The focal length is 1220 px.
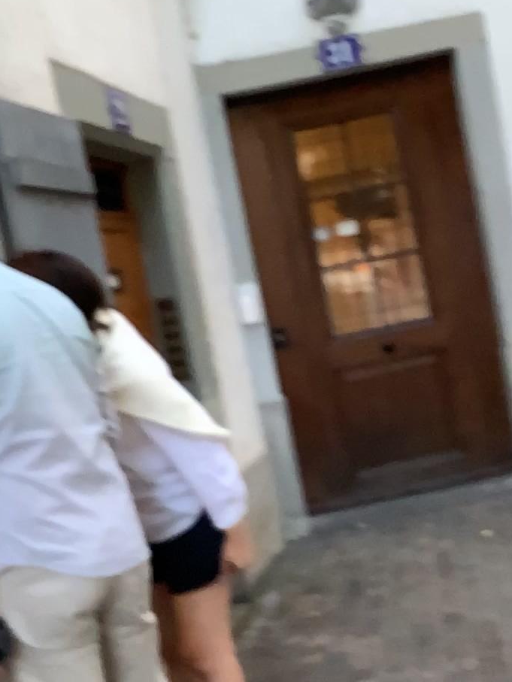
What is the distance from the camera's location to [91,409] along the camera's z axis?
2474 millimetres

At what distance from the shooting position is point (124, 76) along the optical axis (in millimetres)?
4438

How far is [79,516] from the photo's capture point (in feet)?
7.88

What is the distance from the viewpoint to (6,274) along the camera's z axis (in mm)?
2574

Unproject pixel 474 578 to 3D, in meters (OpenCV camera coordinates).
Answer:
(0.85, 0.93, 4.70)

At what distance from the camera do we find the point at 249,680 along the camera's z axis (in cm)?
418

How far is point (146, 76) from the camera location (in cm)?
473

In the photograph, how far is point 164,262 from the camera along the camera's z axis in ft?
15.9

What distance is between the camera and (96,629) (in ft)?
7.98

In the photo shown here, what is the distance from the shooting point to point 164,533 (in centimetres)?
300
